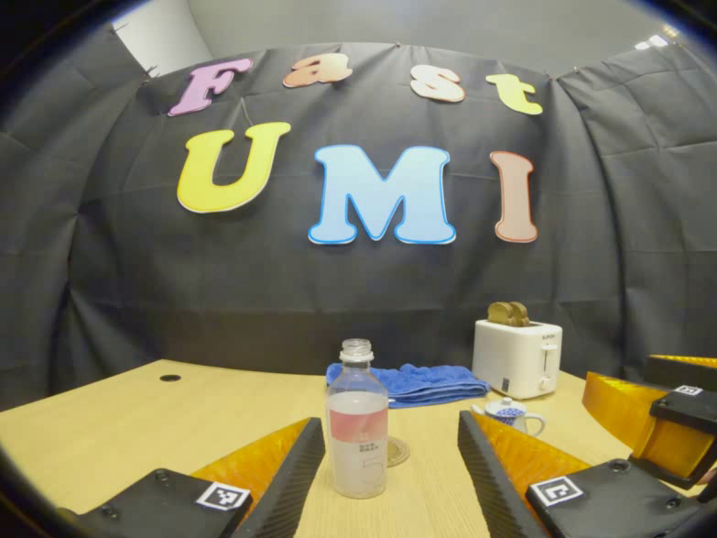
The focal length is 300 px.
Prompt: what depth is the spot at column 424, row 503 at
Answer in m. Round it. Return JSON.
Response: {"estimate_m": 0.22}

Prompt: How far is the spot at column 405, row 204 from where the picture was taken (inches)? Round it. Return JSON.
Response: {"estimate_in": 29}

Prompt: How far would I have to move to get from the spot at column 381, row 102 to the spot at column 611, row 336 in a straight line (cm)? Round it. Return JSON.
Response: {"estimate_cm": 115}

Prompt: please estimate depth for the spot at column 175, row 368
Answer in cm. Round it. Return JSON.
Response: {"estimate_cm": 67}

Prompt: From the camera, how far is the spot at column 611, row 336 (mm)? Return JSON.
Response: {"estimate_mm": 671}

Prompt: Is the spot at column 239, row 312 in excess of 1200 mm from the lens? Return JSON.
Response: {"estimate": false}

